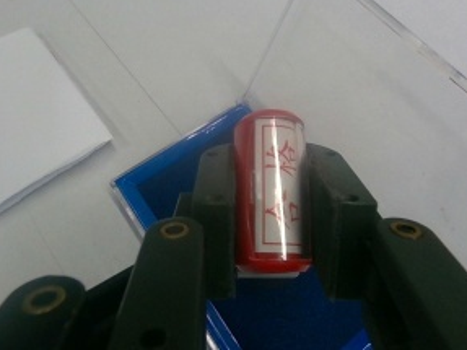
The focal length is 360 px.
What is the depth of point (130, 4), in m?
0.254
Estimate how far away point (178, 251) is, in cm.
6.5
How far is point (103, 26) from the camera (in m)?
0.245
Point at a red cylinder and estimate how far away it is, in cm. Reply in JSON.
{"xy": [272, 245], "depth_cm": 8.7}
